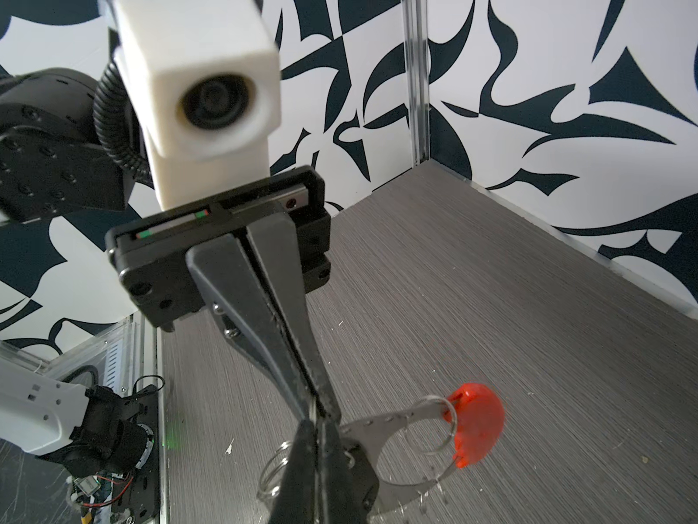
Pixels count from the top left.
(1) Compute the depth of the point at (148, 398) in camera coordinates.
Solution: 48.6 cm.
(2) Is the point at (446, 290) farther from the camera than the point at (166, 291), or is it the other way around?
Solution: The point at (446, 290).
(3) Range to the point at (520, 200)?
Solution: 59.4 cm.
(4) What distance is the point at (621, 435) from the camera at?
Solution: 34.6 cm.
